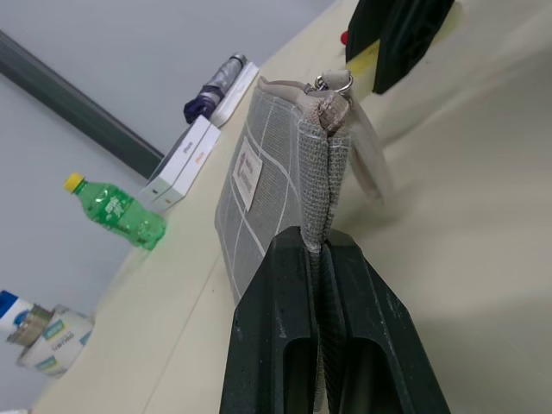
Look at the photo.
Estimate how far from the lens pixel (108, 314) is. Report lengths in centimeters. No need to be exact.
Answer: 48 centimetres
What is the depth value of pixel (508, 360), in centimeters? No need to be exact.
Answer: 10 centimetres
Need to know the nearer one: pixel (241, 341) or pixel (407, 241).
Answer: pixel (241, 341)
Hey, which is nearer the camera, pixel (74, 335) or pixel (348, 398)?
Answer: pixel (348, 398)
So how far away from us is pixel (184, 139) in this picture, in centimeters? No need to be exact.
Answer: 59 centimetres
